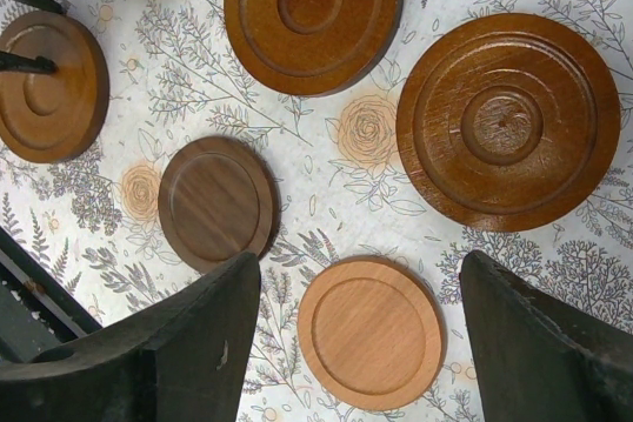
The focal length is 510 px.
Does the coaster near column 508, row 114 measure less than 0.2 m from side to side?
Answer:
yep
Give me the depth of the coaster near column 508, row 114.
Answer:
Looks like 0.257 m.
